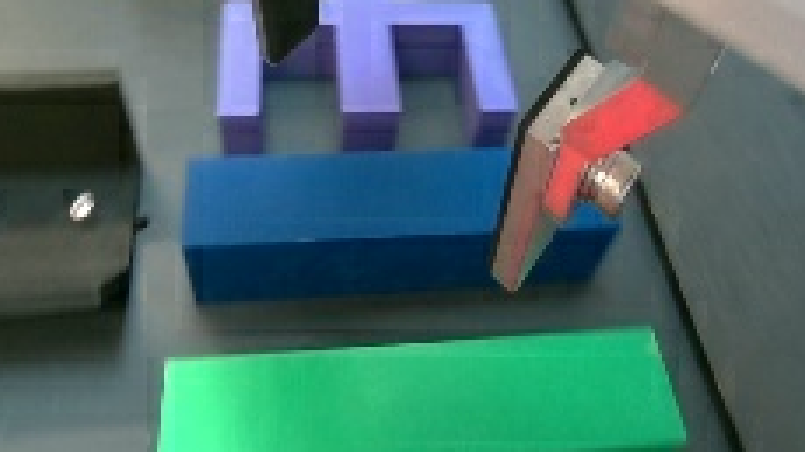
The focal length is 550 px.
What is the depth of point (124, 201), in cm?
27.4
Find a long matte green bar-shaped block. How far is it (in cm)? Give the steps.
Location: (243, 436)
Endpoints: (159, 442), (672, 406)
Size in pixels = √((672 − 159)² + (442 − 406)²) = 514 px
True size ≈ 19.7 cm
Depth = focal length × true size / size in pixels = 550 × 19.7 / 514 = 21.1 cm
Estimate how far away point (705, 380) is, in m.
0.263
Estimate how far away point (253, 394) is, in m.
0.204
